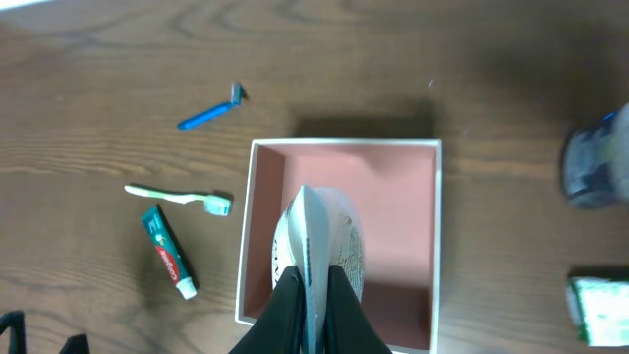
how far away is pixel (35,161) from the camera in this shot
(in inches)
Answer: 22.5 inches
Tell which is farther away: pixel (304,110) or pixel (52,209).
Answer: pixel (52,209)
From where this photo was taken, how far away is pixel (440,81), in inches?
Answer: 15.1 inches
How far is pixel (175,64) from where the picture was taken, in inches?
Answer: 19.9 inches
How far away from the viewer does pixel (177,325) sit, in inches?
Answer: 17.4 inches
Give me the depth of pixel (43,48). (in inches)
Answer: 23.9 inches
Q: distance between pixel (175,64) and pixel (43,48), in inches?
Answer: 12.7 inches
